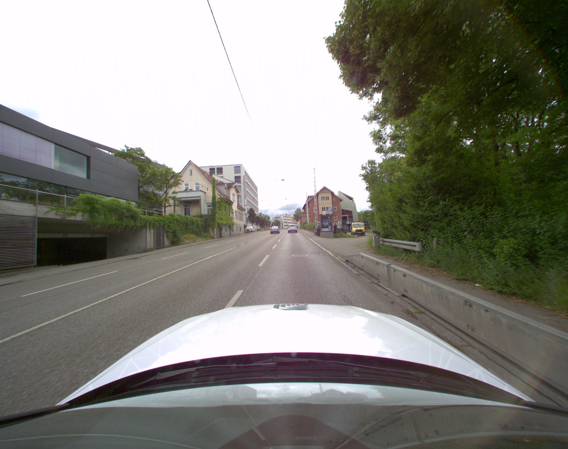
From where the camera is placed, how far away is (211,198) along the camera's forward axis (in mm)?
37048

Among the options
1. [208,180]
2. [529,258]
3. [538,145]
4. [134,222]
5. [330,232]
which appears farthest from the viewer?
[208,180]

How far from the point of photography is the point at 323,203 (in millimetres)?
71546

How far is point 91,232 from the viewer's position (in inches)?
646

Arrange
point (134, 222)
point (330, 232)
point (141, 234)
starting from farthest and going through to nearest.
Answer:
point (330, 232) → point (141, 234) → point (134, 222)

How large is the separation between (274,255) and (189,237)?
1891 centimetres

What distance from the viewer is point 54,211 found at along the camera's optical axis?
39.0 feet

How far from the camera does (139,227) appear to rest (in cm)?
1846

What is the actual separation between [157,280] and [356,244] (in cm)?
1253

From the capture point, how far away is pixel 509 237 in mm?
4910

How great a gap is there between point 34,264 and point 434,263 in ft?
58.3

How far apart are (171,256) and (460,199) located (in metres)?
14.2

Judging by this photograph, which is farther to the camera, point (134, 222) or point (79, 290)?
point (134, 222)

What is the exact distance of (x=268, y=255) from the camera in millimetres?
10720

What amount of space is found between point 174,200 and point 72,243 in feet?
41.2

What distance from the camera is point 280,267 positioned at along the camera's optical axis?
7.87 m

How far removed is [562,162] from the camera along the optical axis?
484 centimetres

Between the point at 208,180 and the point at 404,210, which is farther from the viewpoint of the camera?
the point at 208,180

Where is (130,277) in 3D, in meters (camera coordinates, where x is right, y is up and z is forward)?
(-5.28, -1.79, 7.14)

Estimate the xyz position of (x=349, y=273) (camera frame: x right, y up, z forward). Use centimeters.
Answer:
(193, -157, 669)

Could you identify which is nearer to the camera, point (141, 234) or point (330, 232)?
point (141, 234)

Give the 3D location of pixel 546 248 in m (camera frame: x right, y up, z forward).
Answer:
(5.02, -0.48, 4.12)

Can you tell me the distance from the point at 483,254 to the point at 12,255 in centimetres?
1839
